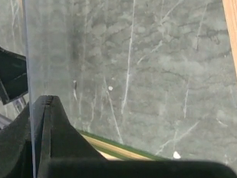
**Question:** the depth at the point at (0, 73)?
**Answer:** 40.4cm

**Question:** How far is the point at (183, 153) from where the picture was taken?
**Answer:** 35.6cm

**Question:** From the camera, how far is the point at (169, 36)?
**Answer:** 31.4cm

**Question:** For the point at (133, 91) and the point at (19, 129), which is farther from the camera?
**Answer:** the point at (133, 91)

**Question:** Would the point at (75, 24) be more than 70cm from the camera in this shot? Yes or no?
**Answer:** no

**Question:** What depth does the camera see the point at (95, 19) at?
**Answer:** 38.5cm

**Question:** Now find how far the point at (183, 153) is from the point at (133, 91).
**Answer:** 8.2cm

